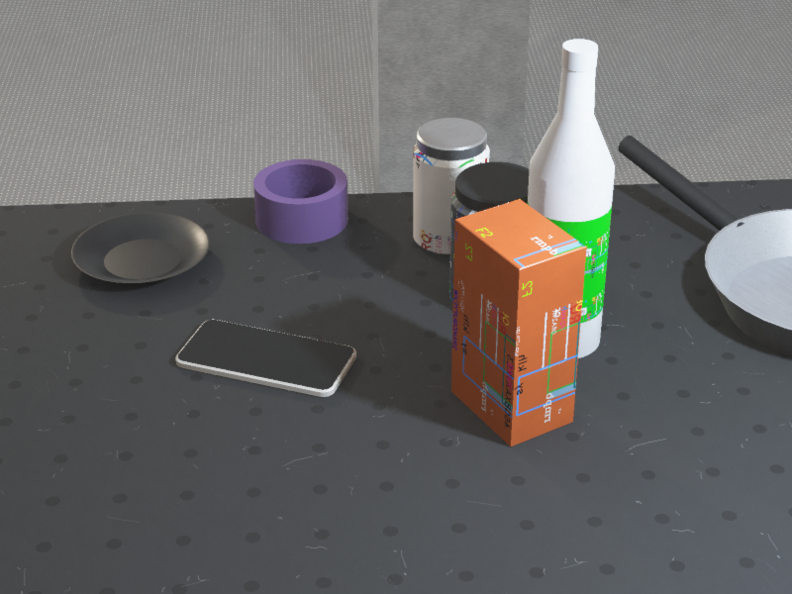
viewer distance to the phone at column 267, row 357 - 140 centimeters
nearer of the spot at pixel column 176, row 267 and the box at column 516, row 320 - the box at column 516, row 320
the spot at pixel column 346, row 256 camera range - 156 centimeters
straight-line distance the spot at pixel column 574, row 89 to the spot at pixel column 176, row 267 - 48 centimeters
